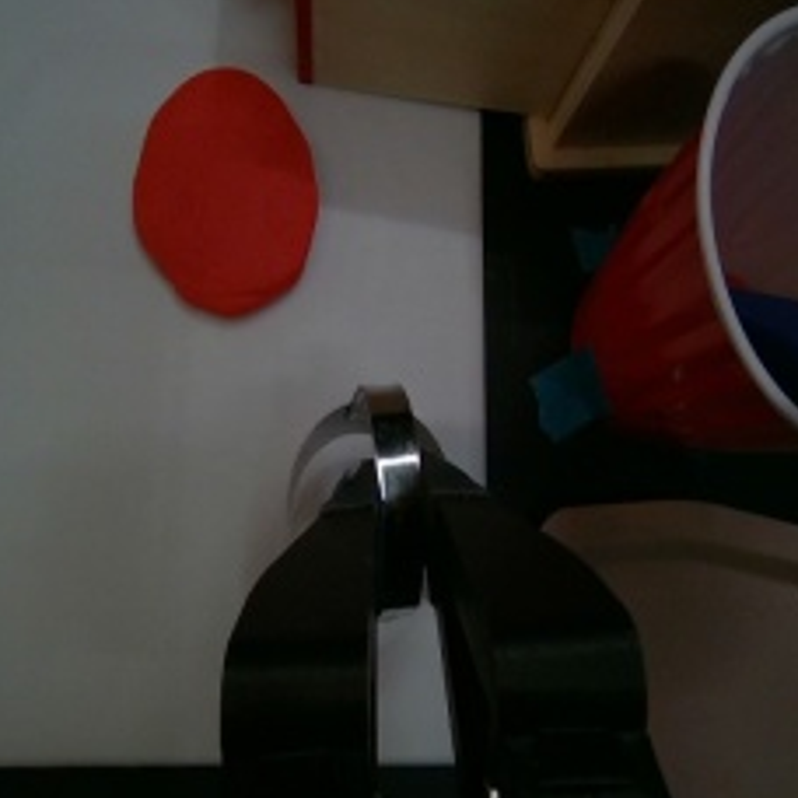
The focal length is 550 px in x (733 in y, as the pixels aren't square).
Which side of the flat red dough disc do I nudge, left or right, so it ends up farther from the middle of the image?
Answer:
Right
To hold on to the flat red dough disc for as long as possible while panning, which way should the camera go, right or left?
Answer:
Left
